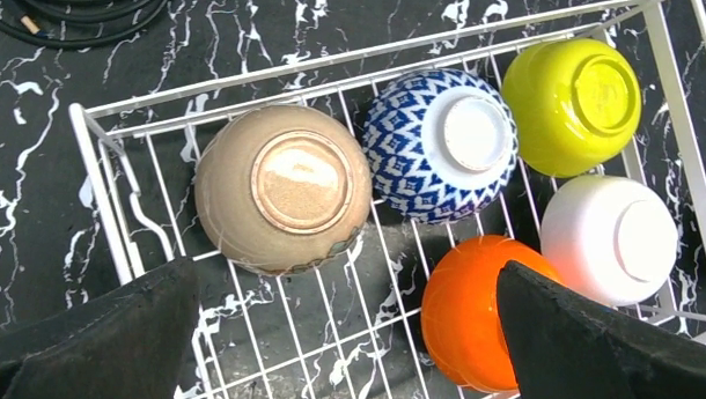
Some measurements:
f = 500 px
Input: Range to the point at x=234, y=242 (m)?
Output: Around 0.285 meters.
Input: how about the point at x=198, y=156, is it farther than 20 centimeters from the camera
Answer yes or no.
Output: Yes
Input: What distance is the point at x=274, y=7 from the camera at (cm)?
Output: Estimated at 39.2 centimeters.
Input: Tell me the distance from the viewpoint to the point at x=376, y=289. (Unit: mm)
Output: Roughly 402 millimeters from the viewpoint.
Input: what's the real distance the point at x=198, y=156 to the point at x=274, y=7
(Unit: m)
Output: It comes to 0.141 meters.
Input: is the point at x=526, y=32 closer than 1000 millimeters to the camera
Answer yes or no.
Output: Yes
